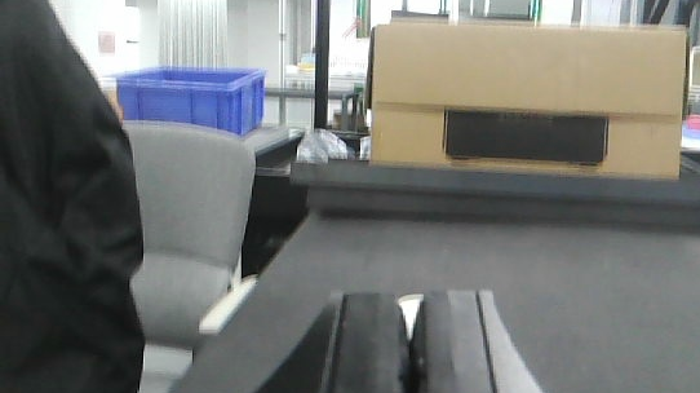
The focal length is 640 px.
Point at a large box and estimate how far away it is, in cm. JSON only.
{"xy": [558, 100], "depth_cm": 96.6}
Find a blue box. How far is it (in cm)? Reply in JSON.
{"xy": [211, 97], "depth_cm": 157.0}
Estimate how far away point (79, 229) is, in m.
0.681
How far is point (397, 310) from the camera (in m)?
0.099
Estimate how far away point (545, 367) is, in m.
0.529
